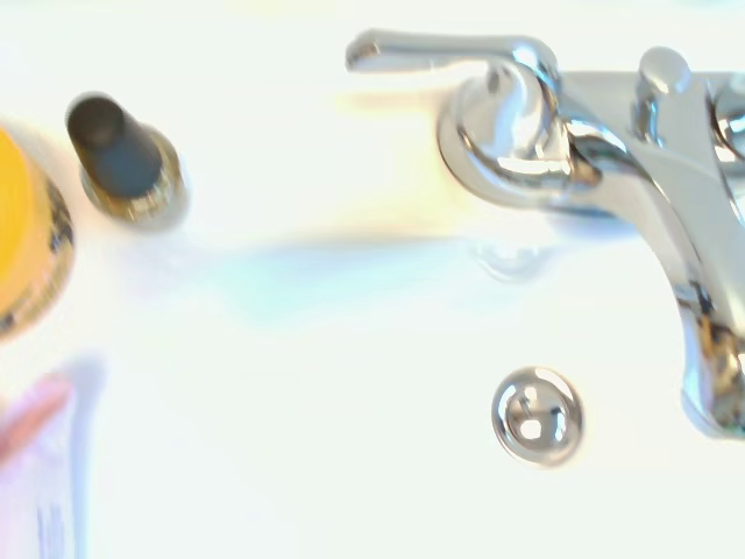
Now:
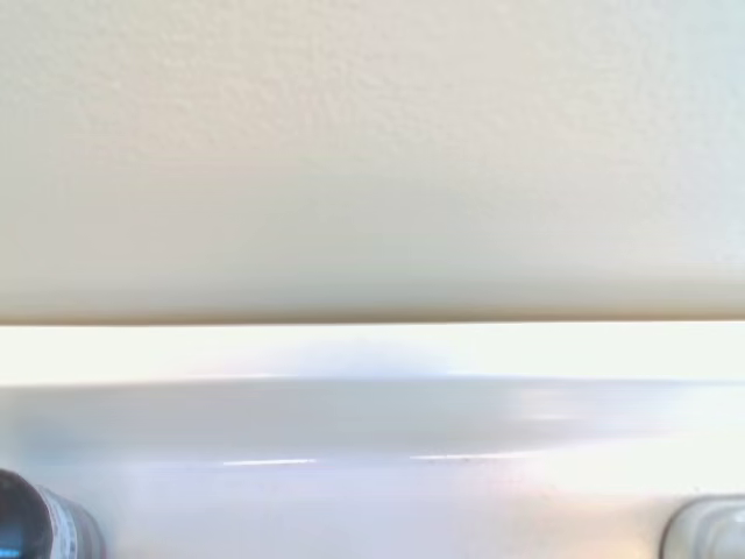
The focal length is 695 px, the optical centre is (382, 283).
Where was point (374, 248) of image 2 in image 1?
out of view
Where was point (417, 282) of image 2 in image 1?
out of view
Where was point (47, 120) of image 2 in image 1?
out of view
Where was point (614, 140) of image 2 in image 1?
out of view
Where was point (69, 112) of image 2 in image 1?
out of view
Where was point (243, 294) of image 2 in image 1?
out of view
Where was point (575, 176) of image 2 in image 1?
out of view
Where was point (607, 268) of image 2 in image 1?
out of view
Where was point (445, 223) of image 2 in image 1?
out of view
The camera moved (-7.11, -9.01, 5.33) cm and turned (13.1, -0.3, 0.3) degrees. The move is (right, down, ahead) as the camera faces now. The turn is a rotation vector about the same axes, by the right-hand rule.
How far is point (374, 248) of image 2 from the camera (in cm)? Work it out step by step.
Same point in image 1: out of view, so can't triangulate
Depth ≈ 25.1 cm
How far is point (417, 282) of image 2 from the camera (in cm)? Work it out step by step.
Same point in image 1: out of view, so can't triangulate
Depth ≈ 26.2 cm
